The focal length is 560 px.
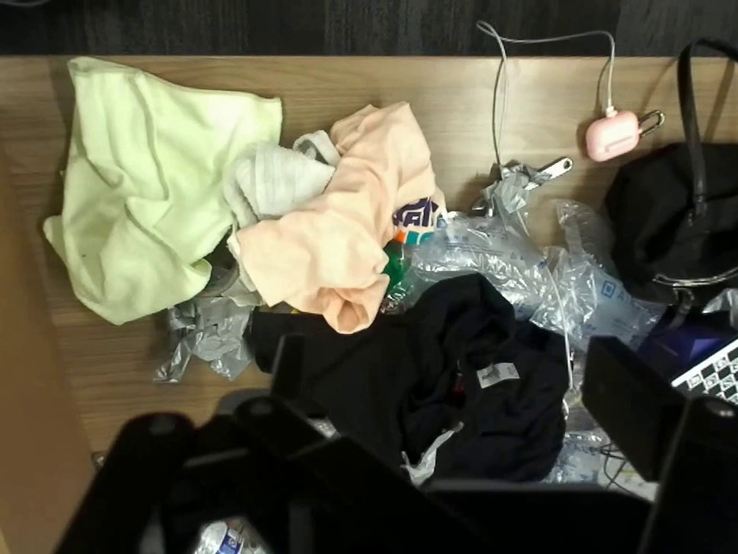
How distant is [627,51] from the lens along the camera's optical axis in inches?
60.08

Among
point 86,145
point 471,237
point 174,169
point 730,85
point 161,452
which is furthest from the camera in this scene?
point 730,85

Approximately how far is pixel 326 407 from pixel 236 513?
0.539 meters

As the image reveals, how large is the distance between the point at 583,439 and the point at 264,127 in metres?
0.630

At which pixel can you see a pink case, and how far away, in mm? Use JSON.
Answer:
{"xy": [613, 135], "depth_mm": 722}

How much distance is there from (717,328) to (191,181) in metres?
0.696

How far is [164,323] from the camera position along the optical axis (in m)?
0.670

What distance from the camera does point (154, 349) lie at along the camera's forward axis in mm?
680

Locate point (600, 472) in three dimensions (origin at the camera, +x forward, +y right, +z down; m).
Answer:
(0.880, 0.353, 0.300)

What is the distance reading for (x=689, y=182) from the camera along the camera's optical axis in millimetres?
718

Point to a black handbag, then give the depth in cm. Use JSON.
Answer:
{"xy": [733, 223], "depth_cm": 73.5}

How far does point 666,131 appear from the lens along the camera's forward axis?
0.761 m

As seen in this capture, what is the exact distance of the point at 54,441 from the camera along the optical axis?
584 millimetres

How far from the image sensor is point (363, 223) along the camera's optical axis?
23.01 inches

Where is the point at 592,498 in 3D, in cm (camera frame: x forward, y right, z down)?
(9.6, 3.7, 3.7)

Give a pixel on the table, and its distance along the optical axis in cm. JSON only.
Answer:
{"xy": [133, 384], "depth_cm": 68.8}

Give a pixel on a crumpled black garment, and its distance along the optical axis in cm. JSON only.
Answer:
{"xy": [348, 368], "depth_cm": 63.9}

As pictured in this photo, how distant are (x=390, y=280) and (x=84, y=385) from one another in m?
0.393

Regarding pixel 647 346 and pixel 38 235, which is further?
pixel 647 346

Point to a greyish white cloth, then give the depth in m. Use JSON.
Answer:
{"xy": [280, 180], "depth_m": 0.619}

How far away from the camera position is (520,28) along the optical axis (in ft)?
4.652

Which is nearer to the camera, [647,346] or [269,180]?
[269,180]

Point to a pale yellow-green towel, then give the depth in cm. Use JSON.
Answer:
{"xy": [148, 185], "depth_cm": 59.0}
